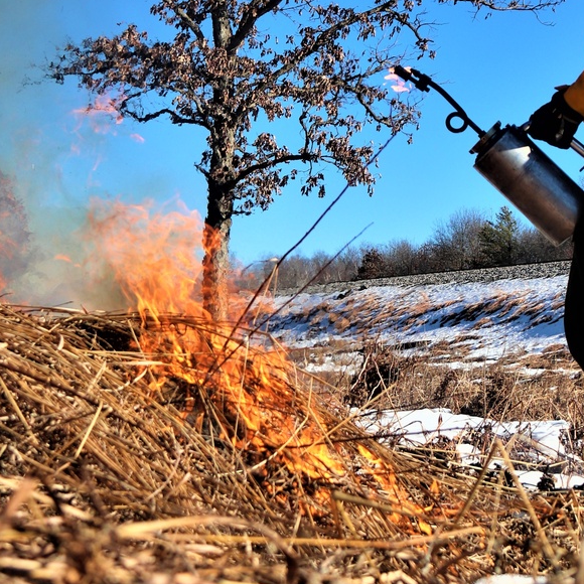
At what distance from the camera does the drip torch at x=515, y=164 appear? Estimated at 3.32 metres.
